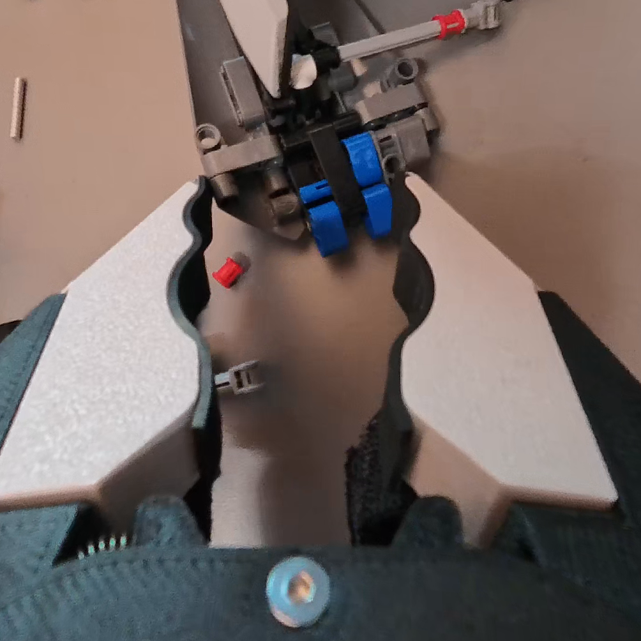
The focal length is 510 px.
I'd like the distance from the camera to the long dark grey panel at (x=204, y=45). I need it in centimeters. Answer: The camera is 15.8 cm from the long dark grey panel at (x=204, y=45).
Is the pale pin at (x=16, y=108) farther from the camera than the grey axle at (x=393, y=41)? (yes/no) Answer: yes
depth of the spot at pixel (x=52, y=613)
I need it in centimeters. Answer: Roughly 5.2 cm from the viewpoint.
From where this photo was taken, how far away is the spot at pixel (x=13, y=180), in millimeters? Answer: Its depth is about 178 mm.
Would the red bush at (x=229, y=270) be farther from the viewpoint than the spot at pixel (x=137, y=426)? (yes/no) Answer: yes
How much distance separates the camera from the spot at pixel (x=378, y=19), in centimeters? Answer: 16.4 cm from the camera.
